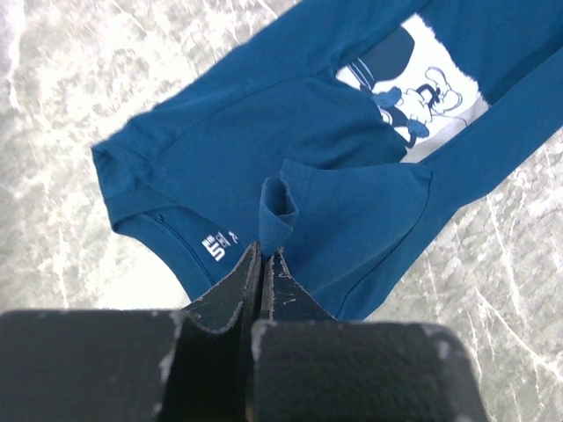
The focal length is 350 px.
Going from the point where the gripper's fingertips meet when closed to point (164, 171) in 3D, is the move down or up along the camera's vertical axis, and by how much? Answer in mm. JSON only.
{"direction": "up", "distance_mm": 55}

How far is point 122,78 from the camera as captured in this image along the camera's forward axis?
1.076ft

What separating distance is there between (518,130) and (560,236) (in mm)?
115

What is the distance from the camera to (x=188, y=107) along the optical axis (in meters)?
0.310

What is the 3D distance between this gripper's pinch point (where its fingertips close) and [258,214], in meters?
0.160

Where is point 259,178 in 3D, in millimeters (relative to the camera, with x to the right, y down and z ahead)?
(-19, -32, 317)

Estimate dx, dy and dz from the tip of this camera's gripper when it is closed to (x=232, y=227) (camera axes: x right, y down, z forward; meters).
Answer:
(-0.037, -0.005, 0.163)

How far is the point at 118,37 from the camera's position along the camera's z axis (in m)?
0.331

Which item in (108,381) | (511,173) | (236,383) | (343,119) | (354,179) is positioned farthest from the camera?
(511,173)

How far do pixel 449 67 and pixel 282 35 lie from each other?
0.563 feet

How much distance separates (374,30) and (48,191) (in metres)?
0.347

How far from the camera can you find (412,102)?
340 mm

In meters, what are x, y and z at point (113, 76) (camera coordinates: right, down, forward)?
(-0.160, -0.131, 0.327)

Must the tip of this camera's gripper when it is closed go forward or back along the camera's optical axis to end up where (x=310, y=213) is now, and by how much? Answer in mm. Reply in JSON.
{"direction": "forward", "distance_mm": 114}

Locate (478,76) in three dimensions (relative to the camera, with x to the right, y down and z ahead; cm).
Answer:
(20.1, -13.8, 34.5)

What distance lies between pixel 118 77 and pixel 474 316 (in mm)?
413

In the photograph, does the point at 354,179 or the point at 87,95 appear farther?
the point at 87,95

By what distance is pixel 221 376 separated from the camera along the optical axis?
55 mm

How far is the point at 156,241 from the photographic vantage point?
0.312 m

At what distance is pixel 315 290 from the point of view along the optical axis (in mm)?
254

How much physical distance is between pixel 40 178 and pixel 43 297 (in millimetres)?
109

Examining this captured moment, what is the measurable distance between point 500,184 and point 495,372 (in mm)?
182

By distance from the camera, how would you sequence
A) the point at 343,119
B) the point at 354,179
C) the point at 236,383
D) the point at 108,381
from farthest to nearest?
the point at 343,119 > the point at 354,179 > the point at 236,383 > the point at 108,381

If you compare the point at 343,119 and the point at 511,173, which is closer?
the point at 343,119

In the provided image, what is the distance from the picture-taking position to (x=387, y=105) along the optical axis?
1.114ft

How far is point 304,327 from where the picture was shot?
0.109ft
